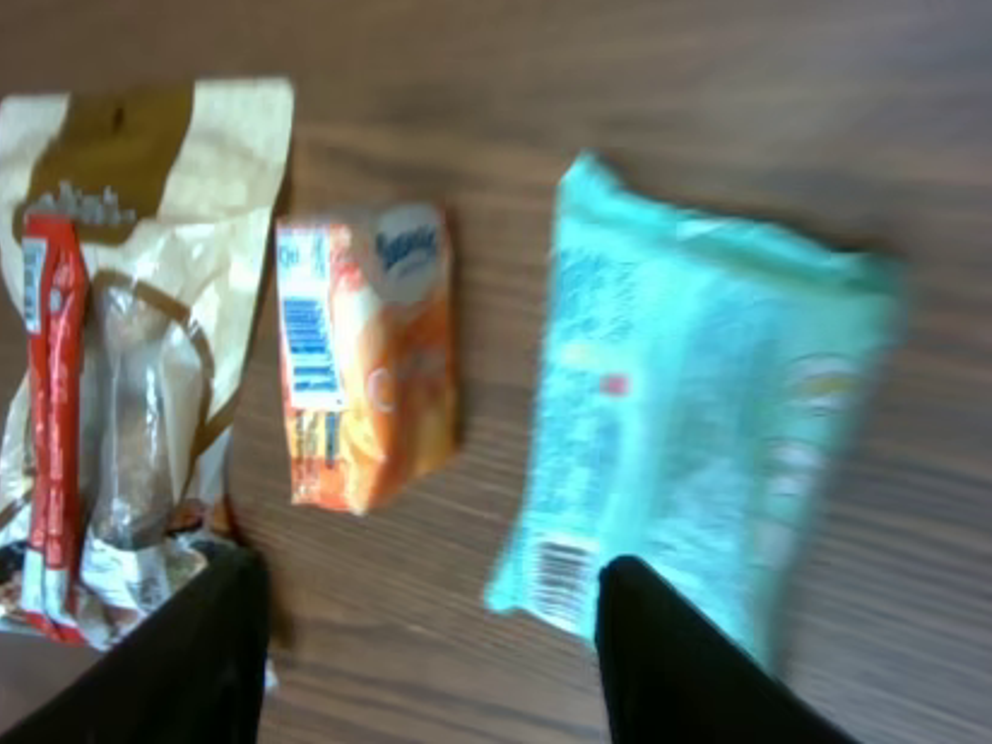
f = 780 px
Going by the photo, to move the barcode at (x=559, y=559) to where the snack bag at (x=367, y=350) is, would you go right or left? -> left
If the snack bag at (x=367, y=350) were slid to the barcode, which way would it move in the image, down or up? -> down
